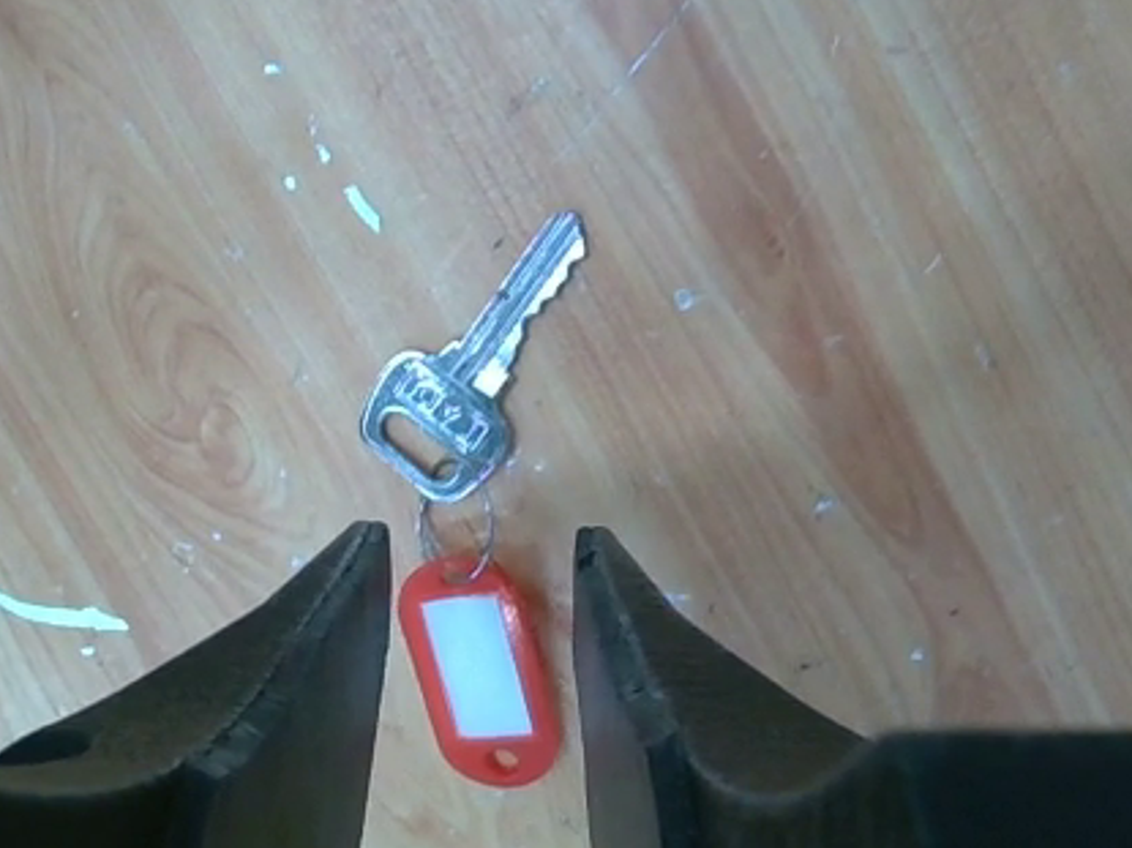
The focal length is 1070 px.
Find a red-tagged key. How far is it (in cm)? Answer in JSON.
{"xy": [467, 625], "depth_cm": 18.1}
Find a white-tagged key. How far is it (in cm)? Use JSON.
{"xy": [443, 394], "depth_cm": 17.8}
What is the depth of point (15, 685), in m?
0.219
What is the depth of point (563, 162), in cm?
16.5
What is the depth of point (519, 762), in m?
0.191
